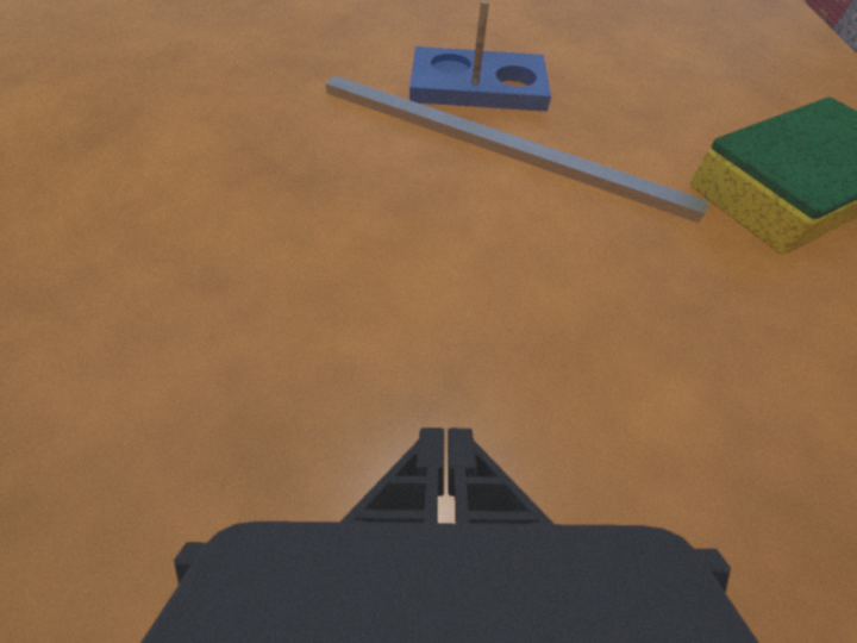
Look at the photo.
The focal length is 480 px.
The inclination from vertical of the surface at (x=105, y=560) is 90 degrees.
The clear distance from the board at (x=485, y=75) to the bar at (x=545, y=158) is 0.8 centimeters.
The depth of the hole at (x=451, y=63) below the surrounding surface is 0.5 centimeters.
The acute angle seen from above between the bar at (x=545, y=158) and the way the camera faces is 65 degrees.
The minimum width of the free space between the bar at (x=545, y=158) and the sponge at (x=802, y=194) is 0.9 centimeters.
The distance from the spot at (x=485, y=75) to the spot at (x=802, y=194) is 19.8 centimeters.
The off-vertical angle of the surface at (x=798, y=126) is 90 degrees.
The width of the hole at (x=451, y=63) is 2.8 centimeters.
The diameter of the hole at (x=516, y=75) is 2.8 centimeters.
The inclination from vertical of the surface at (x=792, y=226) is 0 degrees.
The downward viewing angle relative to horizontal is 54 degrees.
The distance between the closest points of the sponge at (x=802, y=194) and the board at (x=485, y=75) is 10.1 centimeters.
